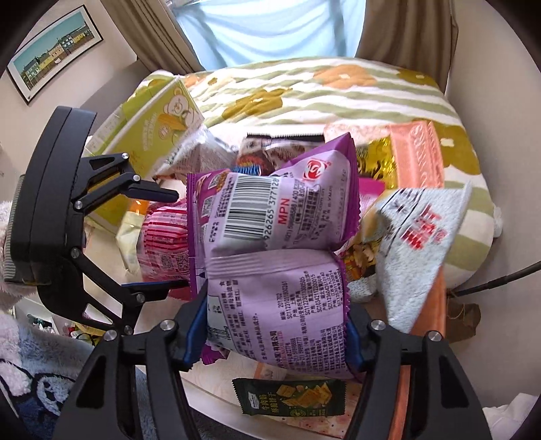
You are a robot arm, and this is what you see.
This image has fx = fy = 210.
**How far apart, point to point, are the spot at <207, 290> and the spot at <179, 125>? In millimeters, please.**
352 millimeters

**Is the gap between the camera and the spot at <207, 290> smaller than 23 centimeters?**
Yep

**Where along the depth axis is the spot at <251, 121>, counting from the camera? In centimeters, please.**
65.2 centimeters

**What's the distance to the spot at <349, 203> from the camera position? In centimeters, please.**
9.3 centimeters

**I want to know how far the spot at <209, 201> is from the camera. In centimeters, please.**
10.0 centimeters

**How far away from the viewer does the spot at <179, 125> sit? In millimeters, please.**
327 millimeters

